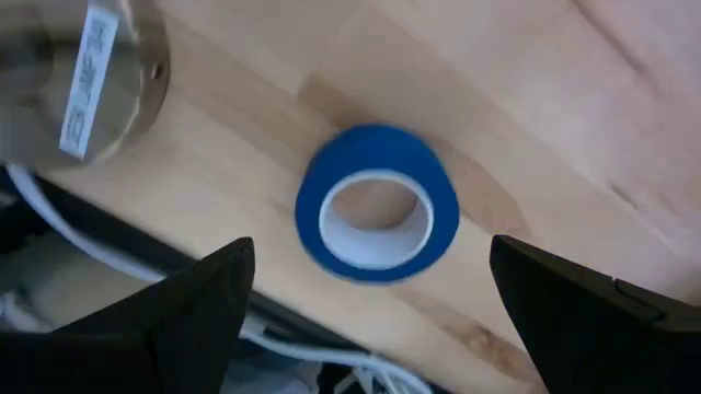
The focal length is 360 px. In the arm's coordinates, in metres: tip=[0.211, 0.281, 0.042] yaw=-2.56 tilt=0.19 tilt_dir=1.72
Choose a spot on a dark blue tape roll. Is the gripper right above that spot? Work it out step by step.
Dark blue tape roll: at (374, 147)
Going straight down, the gripper lands at: (383, 181)
Error right in the image ≈ -0.004 m
Error up in the image ≈ 0.021 m
Image right, in the arm's axes = (cos(yaw), sin(yaw)) = (cos(-2.56), sin(-2.56)) = (-0.836, -0.549)
Image up, in the arm's axes = (-sin(yaw), cos(yaw)) = (0.549, -0.836)
Move = error right · image right + error up · image up = -0.004 · (-0.836, -0.549) + 0.021 · (0.549, -0.836) = (0.015, -0.015) m
New position = tip + move = (0.211, 0.281) + (0.015, -0.015) = (0.226, 0.266) m
Length of the move = √(0.015² + (-0.015)²) = 0.021 m
Lined up (within 0.02 m)? 0.021 ≥ 0.02, so no
